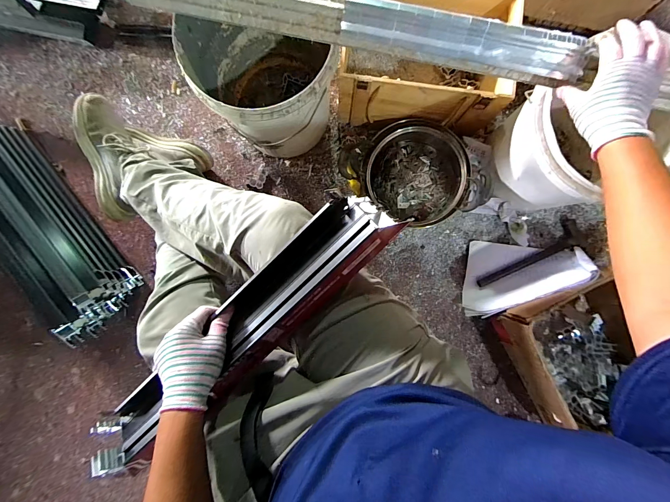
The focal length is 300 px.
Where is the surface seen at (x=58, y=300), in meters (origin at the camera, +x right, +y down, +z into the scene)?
(-0.681, 0.121, 0.749)

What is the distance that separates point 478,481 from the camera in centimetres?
22.2

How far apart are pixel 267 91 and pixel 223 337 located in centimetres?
67.1

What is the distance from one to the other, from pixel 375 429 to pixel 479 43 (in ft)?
1.88

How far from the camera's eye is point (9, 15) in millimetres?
789

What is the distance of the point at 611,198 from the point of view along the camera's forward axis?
40.9 centimetres

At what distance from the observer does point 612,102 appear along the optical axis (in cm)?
42.5

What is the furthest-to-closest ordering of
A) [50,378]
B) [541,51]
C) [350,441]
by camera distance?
1. [50,378]
2. [541,51]
3. [350,441]

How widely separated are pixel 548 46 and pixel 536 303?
0.49m

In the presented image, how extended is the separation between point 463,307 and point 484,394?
24.8 cm

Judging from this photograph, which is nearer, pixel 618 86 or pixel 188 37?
pixel 618 86

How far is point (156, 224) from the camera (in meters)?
0.64

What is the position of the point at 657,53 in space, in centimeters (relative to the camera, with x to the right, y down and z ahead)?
(44.2, -27.0, 41.8)

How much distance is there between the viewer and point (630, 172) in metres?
0.39

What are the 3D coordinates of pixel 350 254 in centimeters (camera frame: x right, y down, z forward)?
(2.1, 0.5, 41.3)

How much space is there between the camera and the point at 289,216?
1.545ft

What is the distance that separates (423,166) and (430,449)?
69.8 centimetres

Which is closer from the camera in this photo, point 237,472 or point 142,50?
point 237,472

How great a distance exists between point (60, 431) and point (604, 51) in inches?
58.44

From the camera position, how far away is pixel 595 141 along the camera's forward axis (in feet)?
1.44

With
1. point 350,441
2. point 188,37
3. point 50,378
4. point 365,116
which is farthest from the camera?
point 50,378

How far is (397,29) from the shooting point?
0.49 metres

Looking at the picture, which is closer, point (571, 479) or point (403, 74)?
point (571, 479)
